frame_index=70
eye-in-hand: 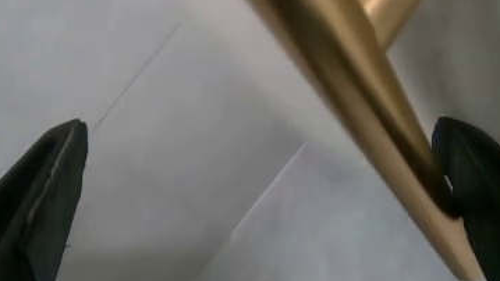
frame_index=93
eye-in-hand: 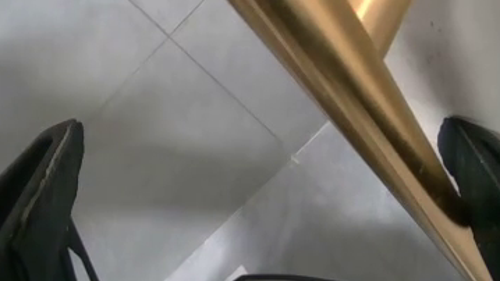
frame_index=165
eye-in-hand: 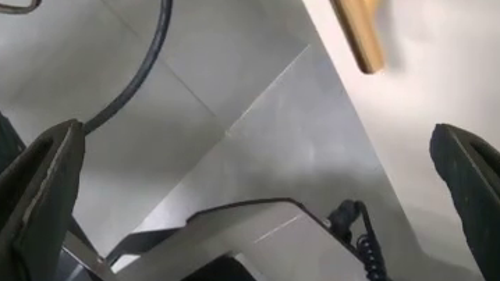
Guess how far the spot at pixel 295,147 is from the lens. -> 90.5 cm
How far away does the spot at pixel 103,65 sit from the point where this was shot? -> 74.2 cm
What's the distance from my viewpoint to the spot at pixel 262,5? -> 86.5 cm
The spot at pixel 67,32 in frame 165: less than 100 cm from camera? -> yes
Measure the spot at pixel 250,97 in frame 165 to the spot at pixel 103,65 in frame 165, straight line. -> 34.3 cm
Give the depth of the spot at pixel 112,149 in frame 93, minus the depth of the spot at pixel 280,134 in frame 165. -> -20.2 cm
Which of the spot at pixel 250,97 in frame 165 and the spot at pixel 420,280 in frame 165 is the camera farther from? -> the spot at pixel 250,97 in frame 165
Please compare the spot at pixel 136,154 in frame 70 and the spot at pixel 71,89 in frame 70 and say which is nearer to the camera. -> the spot at pixel 71,89 in frame 70
